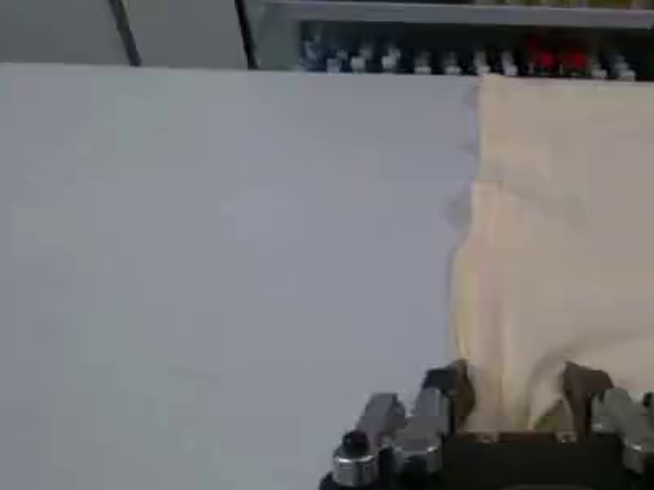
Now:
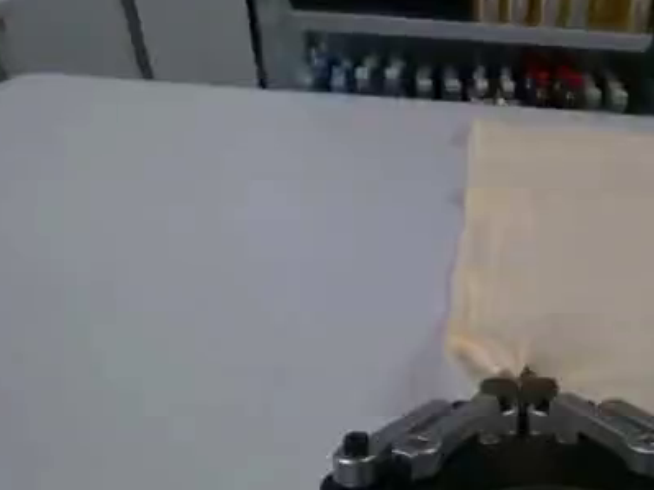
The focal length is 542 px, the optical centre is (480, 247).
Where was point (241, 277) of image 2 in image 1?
[222, 266]
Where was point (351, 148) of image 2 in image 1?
[346, 124]
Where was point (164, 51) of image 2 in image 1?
[155, 52]
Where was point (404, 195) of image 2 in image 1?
[406, 171]
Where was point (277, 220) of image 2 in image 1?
[264, 202]
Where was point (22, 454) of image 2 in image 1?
out of view
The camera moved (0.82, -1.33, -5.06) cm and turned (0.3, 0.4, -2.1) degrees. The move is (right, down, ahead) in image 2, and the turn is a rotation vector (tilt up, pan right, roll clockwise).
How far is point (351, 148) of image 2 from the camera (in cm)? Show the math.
Same point in image 1: (346, 124)
Lens distortion: small
With the camera's turn undone = (346, 124) rotated by (-0.3, -0.4, 2.1) degrees = (347, 122)
Disparity in y = 122 − 148 = -26 px
Pixels from centre = 122 − 247 = -125 px
Depth = (focal length × move down − pixels from centre × move ahead) ÷ disparity = (542 × (-1.33) − (-125) × (-5.06)) ÷ (-26) = (-720.86 − 632.5) ÷ (-26) = -1353.36 ÷ (-26) = 52.1 cm
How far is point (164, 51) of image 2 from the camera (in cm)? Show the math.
Same point in image 1: (155, 52)
Lens distortion: small
With the camera's turn undone = (155, 52) rotated by (-0.3, -0.4, 2.1) degrees = (158, 43)
Disparity in y = 43 − 51 = -8 px, too small to triangulate
Depth ≈ 186.7 cm
